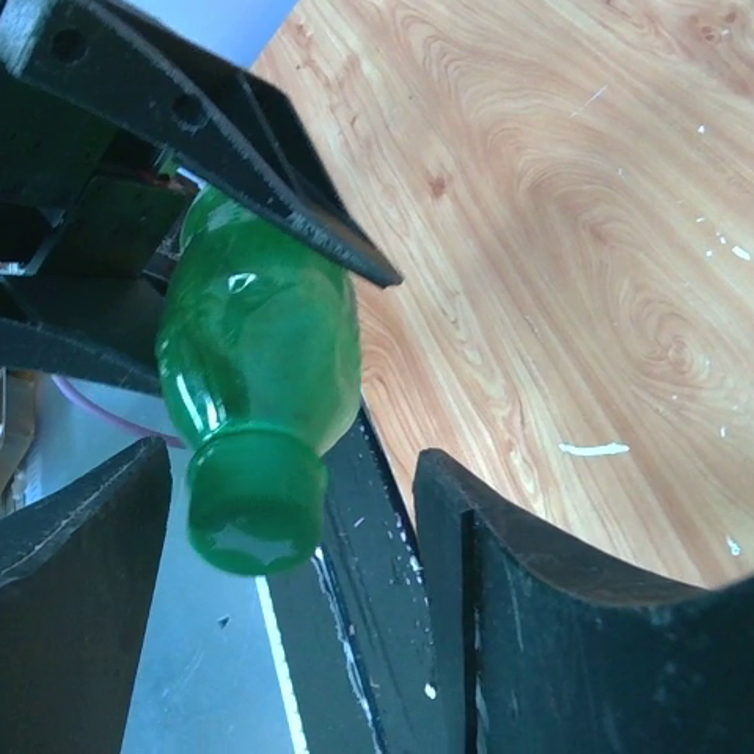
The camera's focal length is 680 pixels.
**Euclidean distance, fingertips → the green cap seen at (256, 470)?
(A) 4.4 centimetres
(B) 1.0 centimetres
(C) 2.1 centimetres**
(B)

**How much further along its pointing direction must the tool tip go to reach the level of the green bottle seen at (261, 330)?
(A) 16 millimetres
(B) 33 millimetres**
(B)

